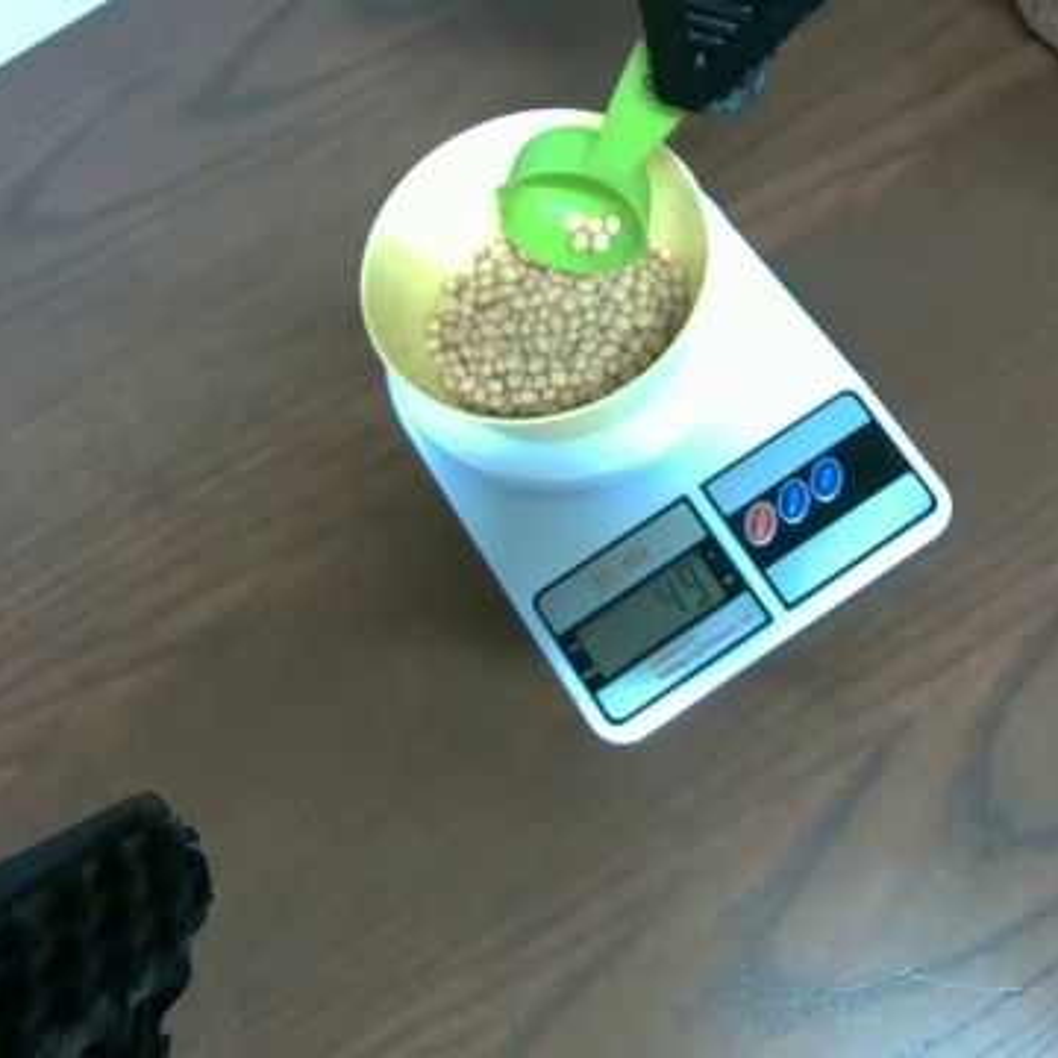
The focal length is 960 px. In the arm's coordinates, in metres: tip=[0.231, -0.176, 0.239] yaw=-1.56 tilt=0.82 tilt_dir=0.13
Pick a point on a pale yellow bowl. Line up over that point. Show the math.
Pale yellow bowl: at (433, 224)
Where the gripper would land: (735, 882)
Error right in the picture ≈ -0.102 m
Error up in the picture ≈ 0.221 m
Picture right, in the arm's axes = (cos(yaw), sin(yaw)) = (cos(-1.56), sin(-1.56)) = (0.011, -1.000)
Picture up, in the arm's axes = (-sin(yaw), cos(yaw)) = (1.000, 0.011)
Move = error right × picture right + error up × picture up = -0.102 × (0.011, -1.000) + 0.221 × (1.000, 0.011) = (0.220, 0.104) m
Goal = tip + move = (0.231, -0.176) + (0.220, 0.104) = (0.451, -0.072) m
Length of the move = √(0.220² + 0.104²) = 0.243 m
Lined up already (within 0.02 m)? 0.243 ≥ 0.02, so no
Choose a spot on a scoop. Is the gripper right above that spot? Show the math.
Scoop: at (577, 186)
Where the gripper would land: (735, 882)
Error right in the picture ≈ -0.036 m
Error up in the picture ≈ 0.183 m
Picture right, in the arm's axes = (cos(yaw), sin(yaw)) = (cos(-1.56), sin(-1.56)) = (0.011, -1.000)
Picture up, in the arm's axes = (-sin(yaw), cos(yaw)) = (1.000, 0.011)
Move = error right × picture right + error up × picture up = -0.036 × (0.011, -1.000) + 0.183 × (1.000, 0.011) = (0.183, 0.038) m
Goal = tip + move = (0.231, -0.176) + (0.183, 0.038) = (0.414, -0.138) m
Length of the move = √(0.183² + 0.038²) = 0.187 m
Lined up (within 0.02 m)? 0.187 ≥ 0.02, so no
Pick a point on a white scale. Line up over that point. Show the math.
White scale: at (677, 553)
Where the gripper would land: (735, 882)
Error right in the picture ≈ -0.018 m
Error up in the picture ≈ 0.110 m
Picture right, in the arm's axes = (cos(yaw), sin(yaw)) = (cos(-1.56), sin(-1.56)) = (0.011, -1.000)
Picture up, in the arm's axes = (-sin(yaw), cos(yaw)) = (1.000, 0.011)
Move = error right × picture right + error up × picture up = -0.018 × (0.011, -1.000) + 0.110 × (1.000, 0.011) = (0.110, 0.019) m
Goal = tip + move = (0.231, -0.176) + (0.110, 0.019) = (0.341, -0.157) m
Length of the move = √(0.110² + 0.019²) = 0.112 m
Lined up already (within 0.02 m)? 0.112 ≥ 0.02, so no
